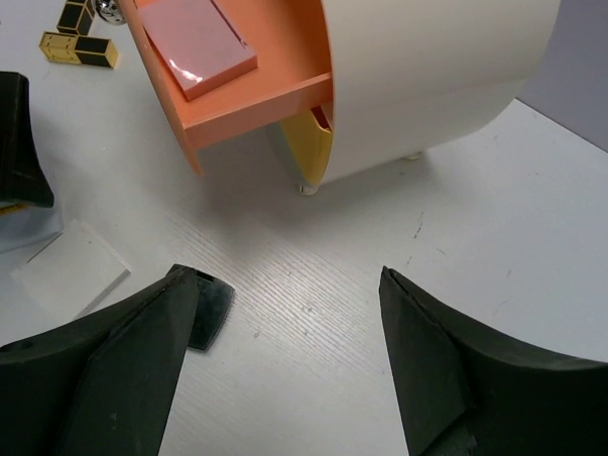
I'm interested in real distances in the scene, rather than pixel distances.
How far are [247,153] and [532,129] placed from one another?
34.7 centimetres

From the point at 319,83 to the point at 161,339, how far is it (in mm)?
171

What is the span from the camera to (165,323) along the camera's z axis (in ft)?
0.379

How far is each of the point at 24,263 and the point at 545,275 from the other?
21.03 inches

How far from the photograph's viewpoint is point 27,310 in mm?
365

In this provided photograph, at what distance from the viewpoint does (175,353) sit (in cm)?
12.6

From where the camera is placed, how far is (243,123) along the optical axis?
0.235 m

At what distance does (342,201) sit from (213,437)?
26.0cm

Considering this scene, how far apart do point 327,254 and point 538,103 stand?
0.339 m

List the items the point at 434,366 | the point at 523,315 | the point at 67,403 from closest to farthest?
the point at 67,403
the point at 434,366
the point at 523,315

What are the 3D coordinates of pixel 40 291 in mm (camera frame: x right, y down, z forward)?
(-249, 60, 369)

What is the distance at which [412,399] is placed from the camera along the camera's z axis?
10.6 centimetres

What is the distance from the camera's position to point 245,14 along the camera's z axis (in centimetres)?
27.0

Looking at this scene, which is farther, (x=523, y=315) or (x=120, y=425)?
(x=523, y=315)

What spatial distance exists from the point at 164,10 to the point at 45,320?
293 mm

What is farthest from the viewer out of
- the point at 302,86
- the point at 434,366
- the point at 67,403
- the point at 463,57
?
the point at 463,57

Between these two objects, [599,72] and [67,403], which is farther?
[599,72]

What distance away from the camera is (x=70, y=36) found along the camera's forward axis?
44.2 cm

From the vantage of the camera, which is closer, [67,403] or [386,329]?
[67,403]

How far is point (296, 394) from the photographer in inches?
14.21

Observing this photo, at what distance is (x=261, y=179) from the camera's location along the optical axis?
42.9cm

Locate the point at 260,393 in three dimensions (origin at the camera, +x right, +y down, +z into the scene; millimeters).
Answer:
(-40, 152, 359)

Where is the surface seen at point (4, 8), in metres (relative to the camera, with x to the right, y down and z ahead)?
(-0.358, -0.262, 0.473)
